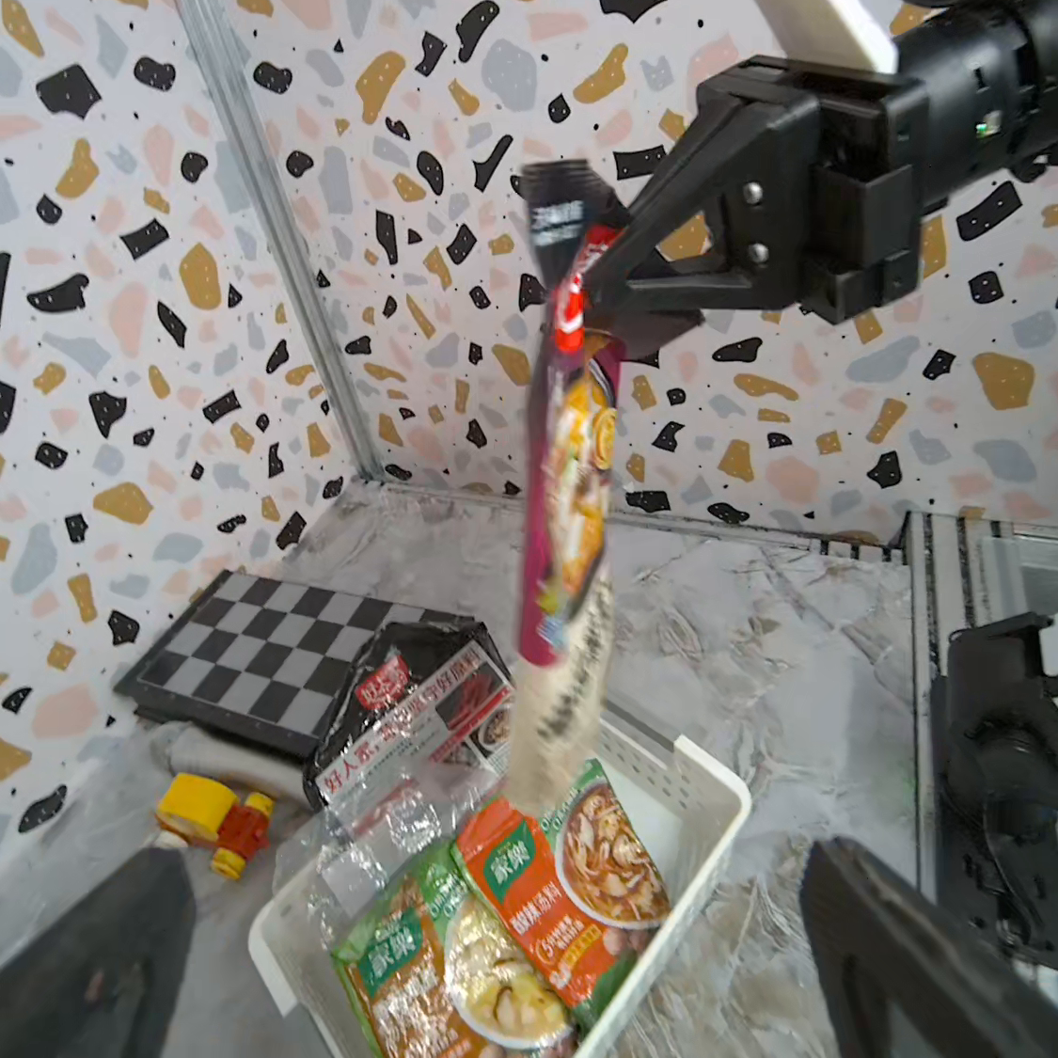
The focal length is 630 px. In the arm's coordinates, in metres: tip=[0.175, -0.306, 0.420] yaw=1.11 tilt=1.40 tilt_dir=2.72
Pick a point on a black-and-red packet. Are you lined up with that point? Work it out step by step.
Black-and-red packet: at (569, 476)
Spot straight below the gripper: below the image
Error right in the image ~ 0.020 m
Error up in the image ~ 0.156 m
Image right, in the arm's axes = (cos(yaw), sin(yaw)) = (cos(1.11), sin(1.11)) = (0.445, 0.896)
Image up, in the arm's axes = (-sin(yaw), cos(yaw)) = (-0.896, 0.445)
Move = error right * image right + error up * image up = 0.020 * (0.445, 0.896) + 0.156 * (-0.896, 0.445) = (-0.131, 0.087) m
New position = tip + move = (0.175, -0.306) + (-0.131, 0.087) = (0.044, -0.219) m
Distance to move = sqrt((-0.131)**2 + 0.087**2) = 0.157 m
Lined up (within 0.02 m)? 0.157 >= 0.02, so no
